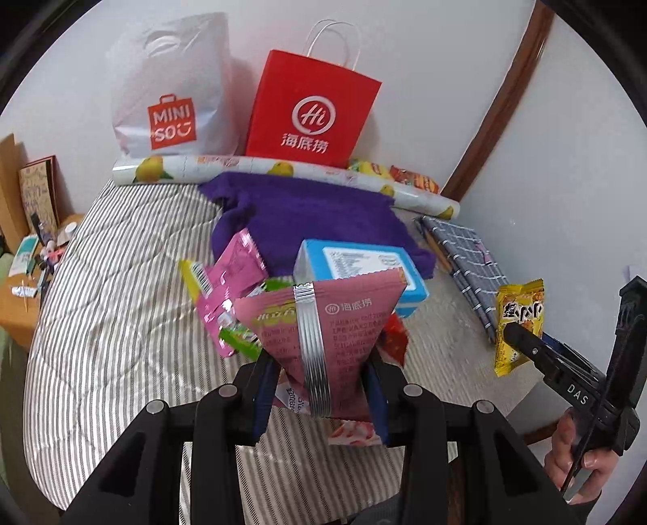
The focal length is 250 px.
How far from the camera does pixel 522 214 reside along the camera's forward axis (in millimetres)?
540

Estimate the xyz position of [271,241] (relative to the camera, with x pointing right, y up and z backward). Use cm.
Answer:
(-6.9, 5.7, -35.2)

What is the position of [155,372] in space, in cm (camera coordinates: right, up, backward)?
(-15.7, -8.8, -18.9)

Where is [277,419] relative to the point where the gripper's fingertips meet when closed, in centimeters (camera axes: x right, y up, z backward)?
(-3.9, -9.5, -7.2)

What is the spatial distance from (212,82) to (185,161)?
14.9cm

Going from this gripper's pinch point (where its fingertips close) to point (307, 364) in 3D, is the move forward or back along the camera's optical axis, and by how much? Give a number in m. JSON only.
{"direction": "back", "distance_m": 0.039}

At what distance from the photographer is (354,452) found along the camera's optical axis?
0.20m

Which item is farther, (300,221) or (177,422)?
(300,221)

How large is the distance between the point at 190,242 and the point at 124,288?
11.6 cm

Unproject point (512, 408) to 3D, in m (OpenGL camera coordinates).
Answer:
(0.335, -0.222, -0.289)

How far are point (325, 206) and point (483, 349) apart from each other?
1.309ft

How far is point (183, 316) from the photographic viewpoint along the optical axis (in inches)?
9.42

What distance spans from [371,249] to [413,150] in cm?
53.0

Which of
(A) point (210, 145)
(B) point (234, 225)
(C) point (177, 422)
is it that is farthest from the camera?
(A) point (210, 145)

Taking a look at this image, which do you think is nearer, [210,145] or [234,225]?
[234,225]

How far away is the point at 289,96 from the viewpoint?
1.197ft

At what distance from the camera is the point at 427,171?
0.72 m

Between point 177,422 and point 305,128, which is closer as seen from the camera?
point 177,422

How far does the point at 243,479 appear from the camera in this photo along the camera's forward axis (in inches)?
6.08

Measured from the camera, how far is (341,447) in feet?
0.66

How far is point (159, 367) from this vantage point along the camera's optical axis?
0.633ft

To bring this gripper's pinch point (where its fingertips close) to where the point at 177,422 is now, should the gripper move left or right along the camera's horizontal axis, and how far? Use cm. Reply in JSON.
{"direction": "left", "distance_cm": 4.6}

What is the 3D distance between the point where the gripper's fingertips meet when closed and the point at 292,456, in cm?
13.7

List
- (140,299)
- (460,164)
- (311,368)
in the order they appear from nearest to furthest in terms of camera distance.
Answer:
(311,368) < (140,299) < (460,164)

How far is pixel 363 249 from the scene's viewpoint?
12.38 inches

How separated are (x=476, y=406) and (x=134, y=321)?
0.29 metres
